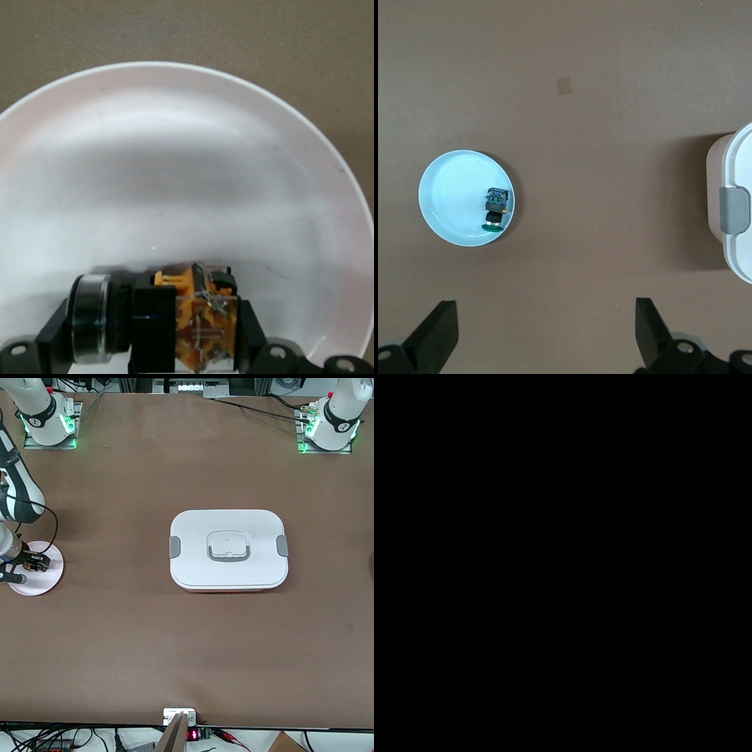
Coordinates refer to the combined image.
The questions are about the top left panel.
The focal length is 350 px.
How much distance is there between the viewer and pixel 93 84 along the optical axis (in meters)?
0.133

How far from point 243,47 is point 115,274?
0.111 metres

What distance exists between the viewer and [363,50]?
0.473ft

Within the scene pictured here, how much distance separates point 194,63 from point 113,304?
0.332 ft

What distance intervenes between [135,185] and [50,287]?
6.0 centimetres

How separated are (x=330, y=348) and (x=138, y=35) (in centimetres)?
15.4

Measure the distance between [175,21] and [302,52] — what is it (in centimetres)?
5.4

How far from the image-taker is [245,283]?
0.155 meters

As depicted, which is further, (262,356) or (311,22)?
(311,22)

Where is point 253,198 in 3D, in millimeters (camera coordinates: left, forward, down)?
(-28, 148, 5)

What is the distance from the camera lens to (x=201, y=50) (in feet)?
0.471

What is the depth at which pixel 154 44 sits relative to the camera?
0.143 m

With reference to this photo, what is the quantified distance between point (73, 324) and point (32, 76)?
101 mm

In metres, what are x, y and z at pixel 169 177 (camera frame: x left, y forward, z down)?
(0.008, 0.148, -0.004)

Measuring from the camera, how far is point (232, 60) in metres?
0.144

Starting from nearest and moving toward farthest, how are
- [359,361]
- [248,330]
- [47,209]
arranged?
1. [359,361]
2. [248,330]
3. [47,209]

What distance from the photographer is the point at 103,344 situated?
0.415 ft

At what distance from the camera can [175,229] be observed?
15.1cm

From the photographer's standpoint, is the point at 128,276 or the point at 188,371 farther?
the point at 128,276

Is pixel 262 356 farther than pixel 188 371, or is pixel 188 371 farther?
pixel 188 371

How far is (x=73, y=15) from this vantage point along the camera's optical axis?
0.141 meters

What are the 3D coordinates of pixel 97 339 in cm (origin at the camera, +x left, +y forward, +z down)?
(3.3, 12.5, 5.5)

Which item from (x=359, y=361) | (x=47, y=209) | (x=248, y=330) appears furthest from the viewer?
(x=47, y=209)
